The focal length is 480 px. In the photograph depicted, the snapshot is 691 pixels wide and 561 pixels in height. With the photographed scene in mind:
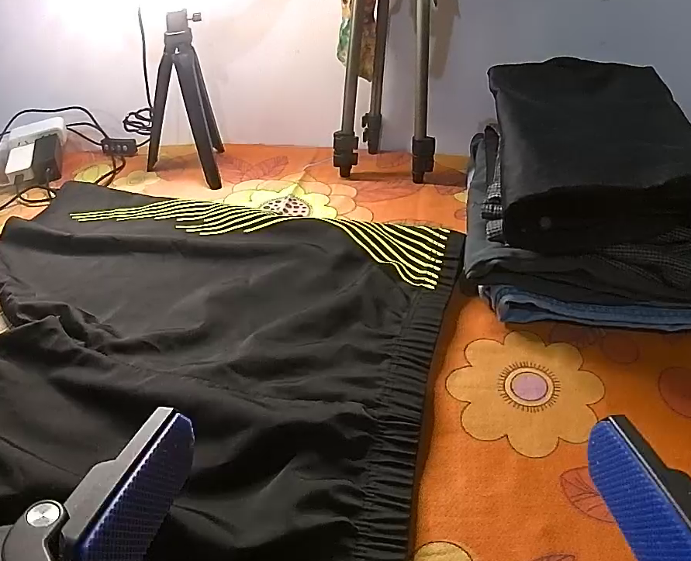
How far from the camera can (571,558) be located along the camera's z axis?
190 mm

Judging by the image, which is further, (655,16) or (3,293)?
(655,16)

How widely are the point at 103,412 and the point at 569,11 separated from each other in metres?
0.61

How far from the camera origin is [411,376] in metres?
0.28

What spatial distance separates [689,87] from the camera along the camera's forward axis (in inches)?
18.49

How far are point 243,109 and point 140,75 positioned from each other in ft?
0.54

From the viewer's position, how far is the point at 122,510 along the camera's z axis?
0.243 feet

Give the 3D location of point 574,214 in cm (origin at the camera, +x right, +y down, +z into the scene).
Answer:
(14.6, -4.3, 28.0)

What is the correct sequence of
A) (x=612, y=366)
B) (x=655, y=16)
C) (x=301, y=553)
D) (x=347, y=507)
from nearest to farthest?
(x=301, y=553) → (x=347, y=507) → (x=612, y=366) → (x=655, y=16)

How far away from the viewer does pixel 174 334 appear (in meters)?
0.31

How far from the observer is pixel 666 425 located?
24.9 centimetres

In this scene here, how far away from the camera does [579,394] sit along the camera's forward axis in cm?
27.6

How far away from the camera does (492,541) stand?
0.20m

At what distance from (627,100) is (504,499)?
352mm

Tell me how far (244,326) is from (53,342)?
0.14 meters

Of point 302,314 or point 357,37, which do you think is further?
point 357,37

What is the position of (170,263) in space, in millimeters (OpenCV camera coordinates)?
(-150, -14, 391)

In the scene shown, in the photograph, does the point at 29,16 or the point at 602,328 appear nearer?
the point at 602,328

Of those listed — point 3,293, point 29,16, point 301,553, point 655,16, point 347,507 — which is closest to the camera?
point 301,553

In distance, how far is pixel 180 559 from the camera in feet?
0.60

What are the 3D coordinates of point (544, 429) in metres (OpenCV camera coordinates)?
(0.116, 0.089, 0.256)

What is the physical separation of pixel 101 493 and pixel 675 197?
1.047ft

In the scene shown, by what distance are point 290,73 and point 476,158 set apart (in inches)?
10.32
